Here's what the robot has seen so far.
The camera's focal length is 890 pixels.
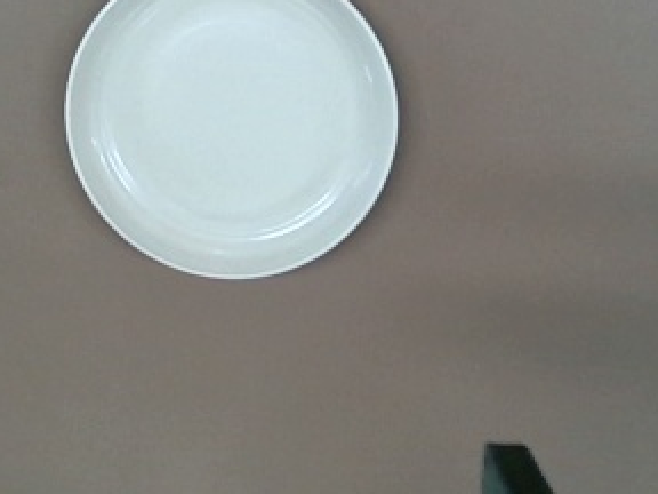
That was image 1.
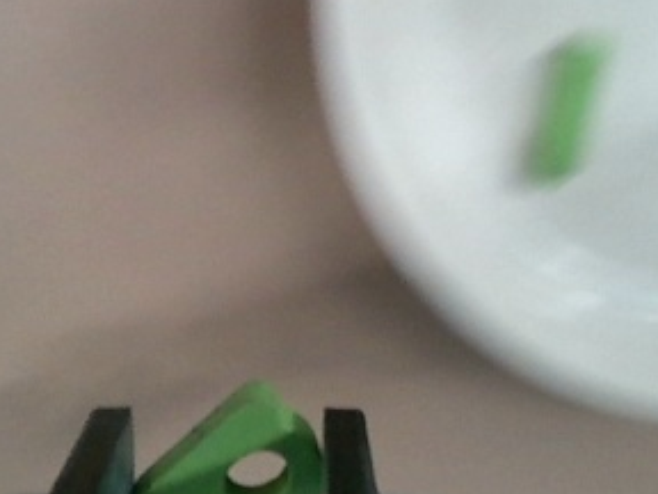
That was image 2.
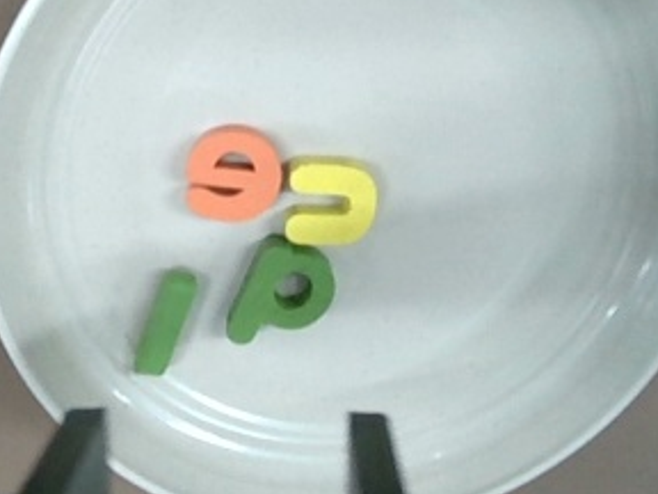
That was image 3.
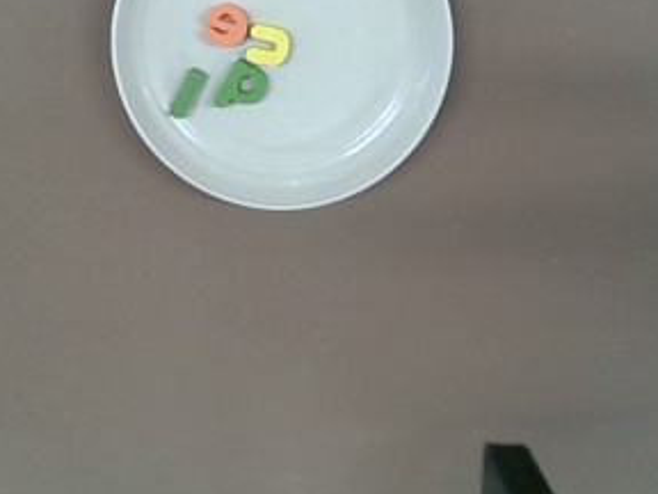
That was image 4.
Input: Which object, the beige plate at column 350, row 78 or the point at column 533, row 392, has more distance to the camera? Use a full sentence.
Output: In terms of distance to the camera, between the beige plate at column 350, row 78 and the point at column 533, row 392 the larger belongs to the point at column 533, row 392.
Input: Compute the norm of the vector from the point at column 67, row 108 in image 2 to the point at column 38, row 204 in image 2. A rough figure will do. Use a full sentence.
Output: Measured point to point, the point at column 67, row 108 in image 2 and the point at column 38, row 204 in image 2 are 2 centimetres apart.
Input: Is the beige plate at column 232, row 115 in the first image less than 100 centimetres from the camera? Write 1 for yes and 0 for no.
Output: 1
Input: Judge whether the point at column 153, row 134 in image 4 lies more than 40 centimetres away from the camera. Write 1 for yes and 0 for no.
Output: 1
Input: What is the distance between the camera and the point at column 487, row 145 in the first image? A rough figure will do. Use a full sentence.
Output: The estimated depth of the point at column 487, row 145 in the first image from the camera is 55 centimetres.
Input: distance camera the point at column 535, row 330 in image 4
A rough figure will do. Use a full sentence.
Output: The camera's distance to the point at column 535, row 330 in image 4 comes out to 61 centimetres.
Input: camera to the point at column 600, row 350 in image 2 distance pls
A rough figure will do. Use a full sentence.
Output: From where the picture was taken, the point at column 600, row 350 in image 2 is about 21 centimetres away.
